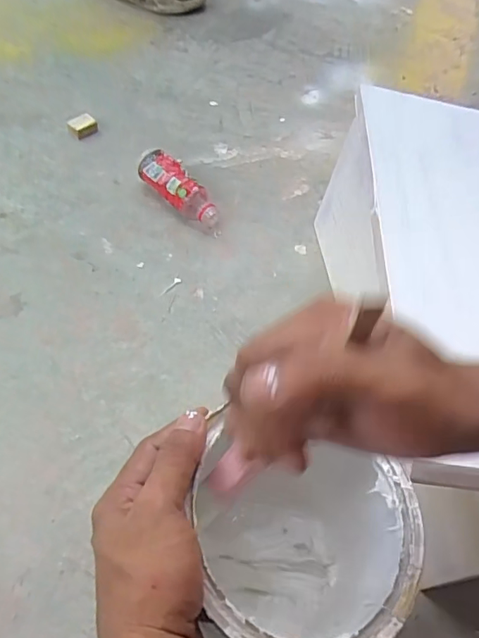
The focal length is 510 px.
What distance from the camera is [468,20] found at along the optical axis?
111.6 cm

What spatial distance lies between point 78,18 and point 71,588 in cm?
97.3

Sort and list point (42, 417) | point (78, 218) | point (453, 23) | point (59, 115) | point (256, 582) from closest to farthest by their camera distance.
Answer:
1. point (256, 582)
2. point (42, 417)
3. point (78, 218)
4. point (59, 115)
5. point (453, 23)

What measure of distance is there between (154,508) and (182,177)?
535 millimetres

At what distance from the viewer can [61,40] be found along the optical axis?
0.97 meters

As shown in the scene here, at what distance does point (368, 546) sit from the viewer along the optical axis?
374 millimetres

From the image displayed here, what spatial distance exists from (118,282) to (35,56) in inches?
21.16

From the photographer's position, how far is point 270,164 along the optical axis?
2.649 feet

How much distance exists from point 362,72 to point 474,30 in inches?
12.99

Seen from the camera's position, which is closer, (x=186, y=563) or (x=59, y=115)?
(x=186, y=563)

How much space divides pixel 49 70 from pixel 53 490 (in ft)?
2.42

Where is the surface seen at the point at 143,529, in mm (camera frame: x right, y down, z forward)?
(-49, 107, 257)

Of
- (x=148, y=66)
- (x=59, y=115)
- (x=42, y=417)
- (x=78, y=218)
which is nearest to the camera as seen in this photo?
(x=42, y=417)

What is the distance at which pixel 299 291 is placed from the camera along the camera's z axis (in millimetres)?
668

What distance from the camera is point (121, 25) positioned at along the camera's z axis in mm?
995

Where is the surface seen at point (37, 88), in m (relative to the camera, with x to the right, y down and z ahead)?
(-0.349, -0.398, 0.873)

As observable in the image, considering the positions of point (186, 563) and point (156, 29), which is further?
point (156, 29)

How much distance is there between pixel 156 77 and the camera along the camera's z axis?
2.988 ft

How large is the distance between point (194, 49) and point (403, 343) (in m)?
0.94

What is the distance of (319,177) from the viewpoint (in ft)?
2.65

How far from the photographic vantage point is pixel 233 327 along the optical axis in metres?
0.64

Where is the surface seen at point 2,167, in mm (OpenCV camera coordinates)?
(-358, -228, 763)
